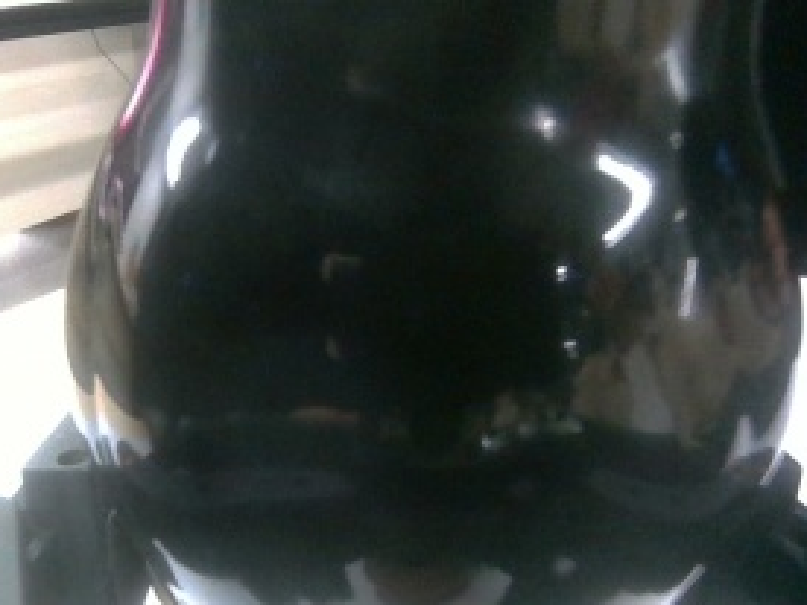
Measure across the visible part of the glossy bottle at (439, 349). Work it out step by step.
Physical size ~ 7.5 cm
Edges: (71, 349), (796, 349)
Apparent size = 796 - 71 = 725 px
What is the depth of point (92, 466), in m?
0.080
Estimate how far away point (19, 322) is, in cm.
37.6
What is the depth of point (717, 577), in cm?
7.5
